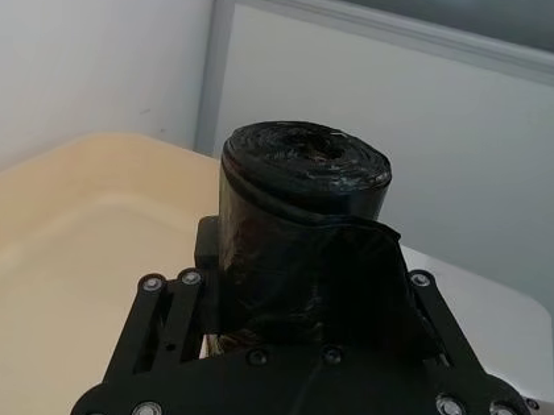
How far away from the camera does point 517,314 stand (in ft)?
1.94

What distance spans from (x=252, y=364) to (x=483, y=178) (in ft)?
1.95

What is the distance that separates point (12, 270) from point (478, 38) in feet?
1.79

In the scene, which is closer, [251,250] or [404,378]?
[404,378]

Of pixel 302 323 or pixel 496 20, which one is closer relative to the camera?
pixel 302 323

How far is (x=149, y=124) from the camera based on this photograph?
67.8 cm

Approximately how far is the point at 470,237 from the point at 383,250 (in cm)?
59.6

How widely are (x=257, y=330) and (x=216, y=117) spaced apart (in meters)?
0.64

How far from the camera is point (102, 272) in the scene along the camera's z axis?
50.5cm

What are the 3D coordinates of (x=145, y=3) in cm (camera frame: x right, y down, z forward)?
(-14.5, -22.6, 56.1)

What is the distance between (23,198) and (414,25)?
46.1cm

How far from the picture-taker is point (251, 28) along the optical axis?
680 millimetres

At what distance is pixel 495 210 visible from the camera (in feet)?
2.20

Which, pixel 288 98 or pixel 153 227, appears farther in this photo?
pixel 288 98

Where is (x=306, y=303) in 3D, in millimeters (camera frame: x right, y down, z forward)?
(9, 28, 152)

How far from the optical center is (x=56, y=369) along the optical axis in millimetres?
404

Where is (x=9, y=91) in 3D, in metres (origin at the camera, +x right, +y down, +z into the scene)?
(-0.236, -0.103, 0.448)

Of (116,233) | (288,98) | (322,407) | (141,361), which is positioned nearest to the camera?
(322,407)

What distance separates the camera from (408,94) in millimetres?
641

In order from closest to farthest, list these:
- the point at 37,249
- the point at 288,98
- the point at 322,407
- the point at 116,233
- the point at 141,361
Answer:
the point at 322,407, the point at 141,361, the point at 37,249, the point at 116,233, the point at 288,98

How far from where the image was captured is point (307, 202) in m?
0.14

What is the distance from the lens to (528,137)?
61.7 centimetres

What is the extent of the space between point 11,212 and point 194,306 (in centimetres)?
38.4
